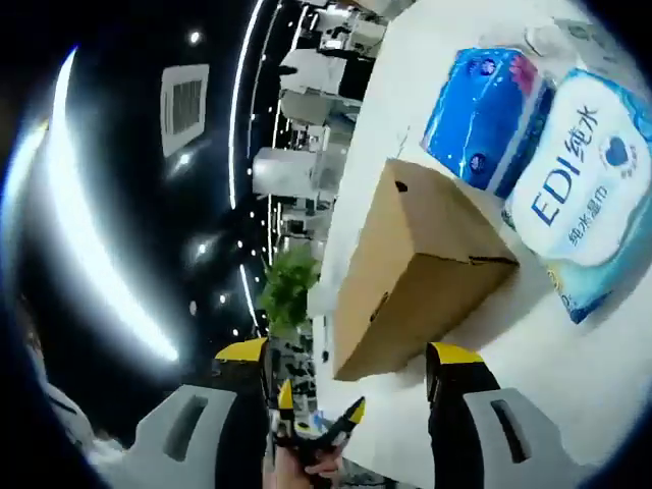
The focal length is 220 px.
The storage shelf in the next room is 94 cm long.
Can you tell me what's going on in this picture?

A gripper with yellow-tipped jaws is near a brown cardboard box and two blue packs on a white tabletop, with a dark ceiling and bright lights beyond.

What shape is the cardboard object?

A rectangular box

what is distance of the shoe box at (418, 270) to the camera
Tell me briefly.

Roughly 4.9 in from the viewpoint.

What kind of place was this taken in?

A large indoor office-like space

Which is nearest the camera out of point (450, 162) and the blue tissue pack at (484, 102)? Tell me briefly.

Looks like the blue tissue pack at (484, 102).

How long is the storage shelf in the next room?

The storage shelf in the next room is 94 cm long.

